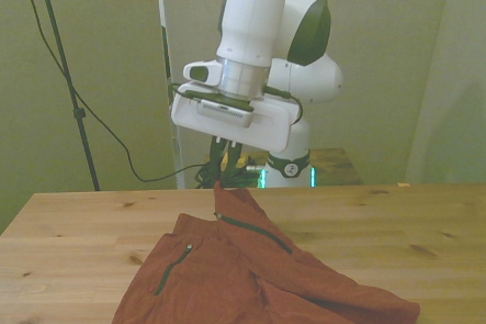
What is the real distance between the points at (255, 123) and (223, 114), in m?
0.05
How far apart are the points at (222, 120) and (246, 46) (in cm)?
12.3
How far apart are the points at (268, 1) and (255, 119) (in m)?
0.17
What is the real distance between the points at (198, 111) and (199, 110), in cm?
0.3
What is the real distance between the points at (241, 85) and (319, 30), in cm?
16.1
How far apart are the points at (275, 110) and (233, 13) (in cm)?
15.2
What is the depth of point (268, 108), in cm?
67.1
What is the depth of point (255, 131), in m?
0.69
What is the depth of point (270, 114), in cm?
67.4
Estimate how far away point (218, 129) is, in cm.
70.7
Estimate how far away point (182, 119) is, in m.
0.72
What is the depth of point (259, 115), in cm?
68.2
